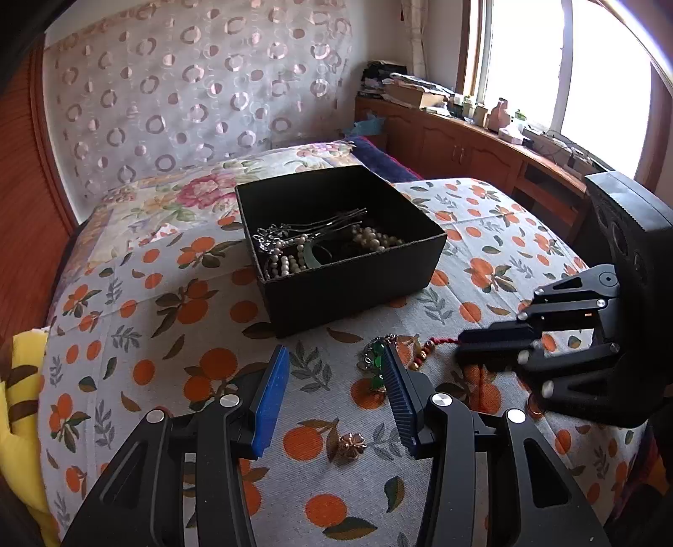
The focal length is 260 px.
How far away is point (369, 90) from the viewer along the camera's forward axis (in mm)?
1680

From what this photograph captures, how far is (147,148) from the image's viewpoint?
130.4cm

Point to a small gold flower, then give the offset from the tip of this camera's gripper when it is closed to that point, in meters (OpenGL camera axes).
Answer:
(352, 442), offset (0.009, -0.050, 0.008)

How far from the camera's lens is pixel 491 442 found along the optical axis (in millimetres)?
59

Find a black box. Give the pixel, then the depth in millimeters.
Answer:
(348, 277), 151 millimeters

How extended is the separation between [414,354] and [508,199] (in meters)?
0.365

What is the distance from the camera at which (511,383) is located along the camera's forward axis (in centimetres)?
14.8

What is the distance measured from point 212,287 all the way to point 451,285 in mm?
205

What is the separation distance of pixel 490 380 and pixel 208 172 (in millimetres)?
1262

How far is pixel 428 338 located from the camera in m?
0.175

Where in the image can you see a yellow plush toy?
(21, 399)

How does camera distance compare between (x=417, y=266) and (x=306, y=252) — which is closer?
(x=417, y=266)

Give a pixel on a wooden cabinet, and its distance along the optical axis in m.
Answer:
[462, 142], 1.180 m

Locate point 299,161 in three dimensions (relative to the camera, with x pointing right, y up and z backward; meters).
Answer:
(-0.169, 0.571, -1.078)

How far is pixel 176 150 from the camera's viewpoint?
56.86 inches

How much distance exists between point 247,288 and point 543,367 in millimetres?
214

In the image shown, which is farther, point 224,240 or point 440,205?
point 440,205

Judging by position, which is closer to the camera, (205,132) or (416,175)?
(416,175)

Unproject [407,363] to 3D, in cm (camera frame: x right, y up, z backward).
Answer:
(4.7, -5.1, -16.2)

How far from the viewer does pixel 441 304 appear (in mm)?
197

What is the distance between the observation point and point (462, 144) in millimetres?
1192

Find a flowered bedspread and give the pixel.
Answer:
(168, 197)
